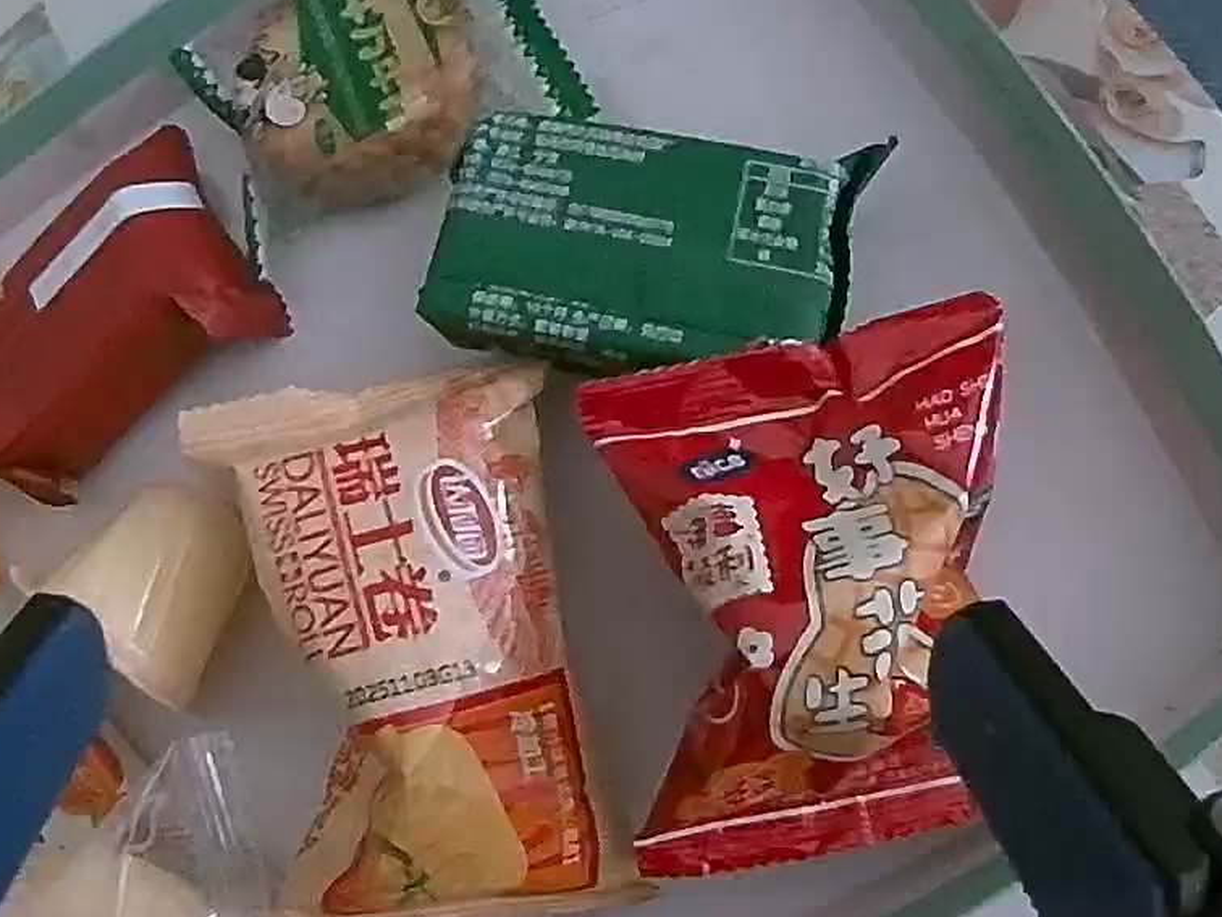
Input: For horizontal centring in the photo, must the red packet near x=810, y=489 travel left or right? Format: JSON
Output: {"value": "left"}
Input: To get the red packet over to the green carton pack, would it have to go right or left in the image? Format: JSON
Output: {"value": "left"}
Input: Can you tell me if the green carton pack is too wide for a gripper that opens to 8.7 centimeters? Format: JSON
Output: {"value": false}
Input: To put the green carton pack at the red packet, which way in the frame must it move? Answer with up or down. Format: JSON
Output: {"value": "down"}
